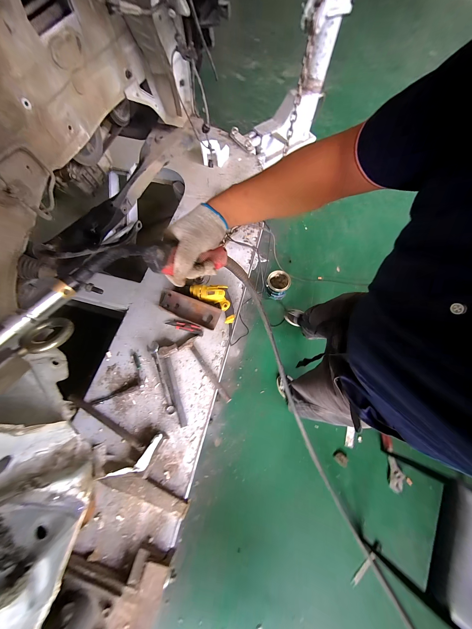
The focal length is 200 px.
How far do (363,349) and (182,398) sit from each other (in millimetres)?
683

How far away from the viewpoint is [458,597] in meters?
0.716

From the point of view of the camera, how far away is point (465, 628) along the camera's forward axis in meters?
0.646

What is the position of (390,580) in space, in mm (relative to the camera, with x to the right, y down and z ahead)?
(820, 1416, 1072)

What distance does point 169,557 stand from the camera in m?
0.609

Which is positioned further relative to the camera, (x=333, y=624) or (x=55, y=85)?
(x=333, y=624)

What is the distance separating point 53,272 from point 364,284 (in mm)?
1735

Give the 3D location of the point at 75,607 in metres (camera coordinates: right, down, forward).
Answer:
(-0.409, 0.746, 0.511)

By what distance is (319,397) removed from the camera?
0.641 m

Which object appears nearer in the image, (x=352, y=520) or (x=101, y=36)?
(x=101, y=36)

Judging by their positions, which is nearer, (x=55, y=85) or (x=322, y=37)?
(x=55, y=85)

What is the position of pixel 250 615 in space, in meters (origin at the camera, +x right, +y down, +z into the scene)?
(0.069, 1.468, 0.981)

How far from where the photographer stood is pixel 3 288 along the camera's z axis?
449 mm

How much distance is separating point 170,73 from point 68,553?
3.865ft

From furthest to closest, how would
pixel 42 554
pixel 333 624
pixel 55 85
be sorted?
pixel 333 624 > pixel 55 85 > pixel 42 554

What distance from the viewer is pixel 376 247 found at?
1512mm

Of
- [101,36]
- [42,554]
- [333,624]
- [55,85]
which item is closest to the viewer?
[42,554]

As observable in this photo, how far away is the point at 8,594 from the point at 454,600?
4.281ft

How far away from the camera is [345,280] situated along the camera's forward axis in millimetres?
1518

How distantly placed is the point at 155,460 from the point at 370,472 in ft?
3.931

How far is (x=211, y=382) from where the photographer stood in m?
0.819

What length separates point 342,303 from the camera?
659 millimetres

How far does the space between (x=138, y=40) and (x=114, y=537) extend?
1.471 meters
